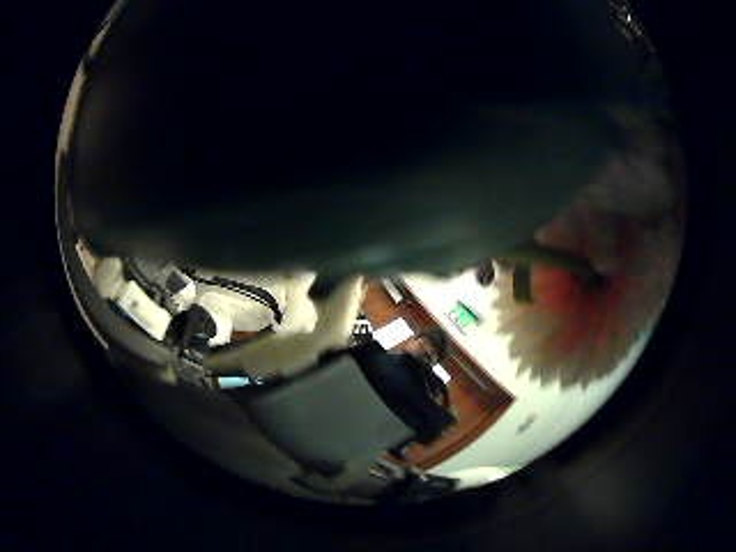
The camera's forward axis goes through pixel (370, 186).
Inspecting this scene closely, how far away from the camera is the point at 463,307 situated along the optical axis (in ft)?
4.154

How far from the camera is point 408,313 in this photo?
1.395 metres
